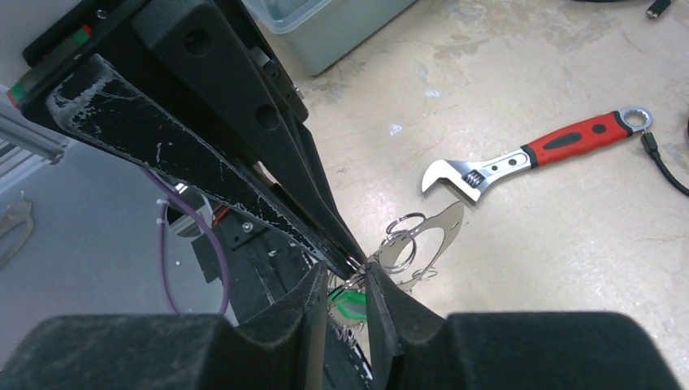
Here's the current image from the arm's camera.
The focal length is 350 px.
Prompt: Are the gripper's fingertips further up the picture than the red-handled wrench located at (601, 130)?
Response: No.

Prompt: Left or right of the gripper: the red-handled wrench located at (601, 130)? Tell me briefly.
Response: For the red-handled wrench, it's right.

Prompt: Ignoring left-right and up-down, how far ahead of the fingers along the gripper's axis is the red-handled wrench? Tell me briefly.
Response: Approx. 23.3 centimeters.

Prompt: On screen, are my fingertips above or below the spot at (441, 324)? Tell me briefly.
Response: In the image, the fingertips are above the spot at (441, 324).

